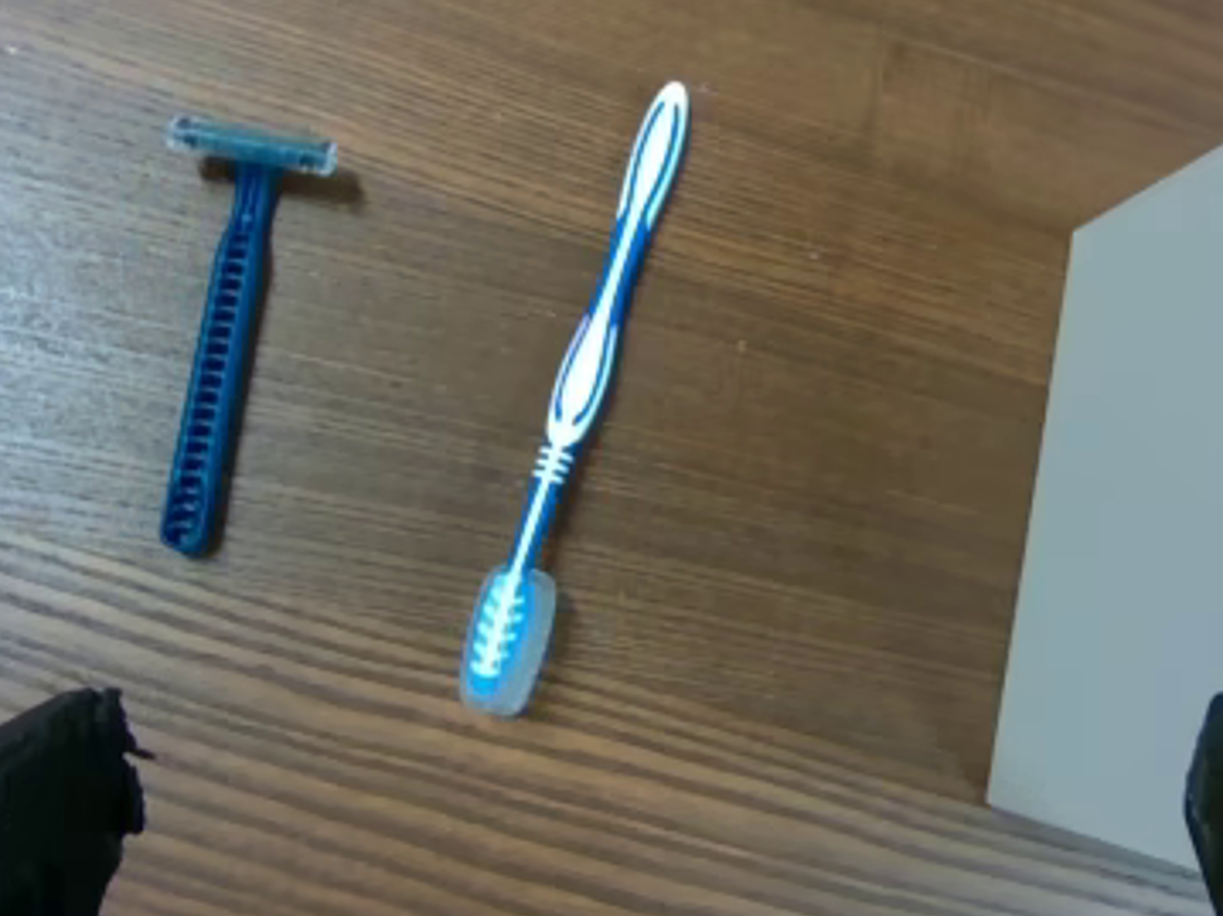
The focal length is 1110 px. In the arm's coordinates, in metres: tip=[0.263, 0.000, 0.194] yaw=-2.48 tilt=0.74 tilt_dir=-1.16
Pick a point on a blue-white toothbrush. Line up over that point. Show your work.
Blue-white toothbrush: pixel (509, 631)
Spot straight below the gripper: (495, 679)
Offset right in the picture ≈ 0.003 m
Offset up in the picture ≈ 0.012 m
Picture right, in the arm's axes = (cos(yaw), sin(yaw)) = (cos(-2.48), sin(-2.48)) = (-0.789, -0.614)
Picture up, in the arm's axes = (-sin(yaw), cos(yaw)) = (0.614, -0.789)
Move = offset right · picture right + offset up · picture up = 0.003 · (-0.789, -0.614) + 0.012 · (0.614, -0.789) = (0.005, -0.011) m
Target = tip + move = (0.263, 0.000) + (0.005, -0.011) = (0.268, -0.011) m
Distance to move = √(0.005² + (-0.011)²) = 0.012 m
Lined up already (within 0.02 m)? 0.012 < 0.02, so yes
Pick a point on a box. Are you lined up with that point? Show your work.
Box: pixel (1146, 614)
Spot straight below the gripper: (495, 679)
Offset right in the picture ≈ 0.152 m
Offset up in the picture ≈ 0.016 m
Picture right, in the arm's axes = (cos(yaw), sin(yaw)) = (cos(-2.48), sin(-2.48)) = (-0.789, -0.614)
Picture up, in the arm's axes = (-sin(yaw), cos(yaw)) = (0.614, -0.789)
Move = offset right · picture right + offset up · picture up = 0.152 · (-0.789, -0.614) + 0.016 · (0.614, -0.789) = (-0.110, -0.106) m
Target = tip + move = (0.263, 0.000) + (-0.110, -0.106) = (0.153, -0.106) m
Distance to move = √((-0.110)² + (-0.106)²) = 0.153 m
Lined up (within 0.02 m)? 0.153 ≥ 0.02, so no
